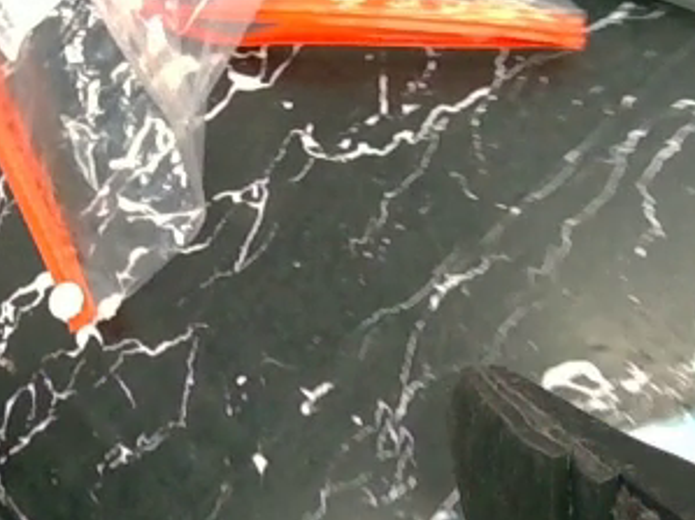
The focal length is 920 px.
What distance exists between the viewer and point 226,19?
0.345 metres

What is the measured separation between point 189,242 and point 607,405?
179mm

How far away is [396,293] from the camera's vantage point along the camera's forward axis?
36.5 centimetres

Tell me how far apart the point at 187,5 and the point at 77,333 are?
15.0 centimetres

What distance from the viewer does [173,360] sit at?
0.381 m

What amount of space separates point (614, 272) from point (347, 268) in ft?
0.329

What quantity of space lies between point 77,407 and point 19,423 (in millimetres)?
30

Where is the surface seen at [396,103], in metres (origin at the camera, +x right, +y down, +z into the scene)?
(0.019, -0.064, 0.382)

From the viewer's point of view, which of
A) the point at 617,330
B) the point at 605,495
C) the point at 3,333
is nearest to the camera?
the point at 605,495

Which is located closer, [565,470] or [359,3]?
[565,470]

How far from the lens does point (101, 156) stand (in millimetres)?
409

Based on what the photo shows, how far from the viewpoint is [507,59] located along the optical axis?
376 millimetres

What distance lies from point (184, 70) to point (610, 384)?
0.652ft

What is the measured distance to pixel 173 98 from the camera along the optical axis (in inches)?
14.54

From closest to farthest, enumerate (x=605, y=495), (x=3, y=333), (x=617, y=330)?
(x=605, y=495)
(x=617, y=330)
(x=3, y=333)

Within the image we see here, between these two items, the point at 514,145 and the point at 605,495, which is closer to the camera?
the point at 605,495

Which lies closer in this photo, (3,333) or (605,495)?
(605,495)

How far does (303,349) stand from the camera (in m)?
0.369

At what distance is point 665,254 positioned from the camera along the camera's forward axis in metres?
0.346

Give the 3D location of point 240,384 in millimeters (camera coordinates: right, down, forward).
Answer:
(-44, 51, 372)

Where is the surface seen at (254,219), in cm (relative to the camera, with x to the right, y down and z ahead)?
(-4.0, -1.7, 38.6)

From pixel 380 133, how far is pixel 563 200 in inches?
3.06

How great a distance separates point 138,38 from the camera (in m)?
0.352
